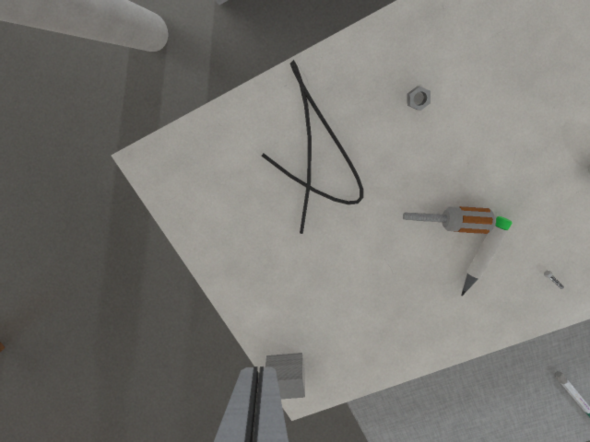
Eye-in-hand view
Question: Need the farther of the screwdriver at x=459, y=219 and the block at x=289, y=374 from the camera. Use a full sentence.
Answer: Out of the screwdriver at x=459, y=219 and the block at x=289, y=374, the one further from the camera is the block.

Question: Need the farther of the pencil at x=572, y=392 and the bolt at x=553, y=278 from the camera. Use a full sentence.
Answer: Out of the pencil at x=572, y=392 and the bolt at x=553, y=278, the one further from the camera is the pencil.

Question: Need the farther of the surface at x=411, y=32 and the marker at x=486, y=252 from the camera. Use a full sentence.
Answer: Out of the surface at x=411, y=32 and the marker at x=486, y=252, the one further from the camera is the marker at x=486, y=252.

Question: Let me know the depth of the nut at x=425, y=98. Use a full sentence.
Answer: Looking through the camera, the nut at x=425, y=98 is about 281 mm away.

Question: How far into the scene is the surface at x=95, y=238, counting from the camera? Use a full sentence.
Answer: From the lens, the surface at x=95, y=238 is about 1090 mm away.

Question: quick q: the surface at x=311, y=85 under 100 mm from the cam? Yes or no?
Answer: No

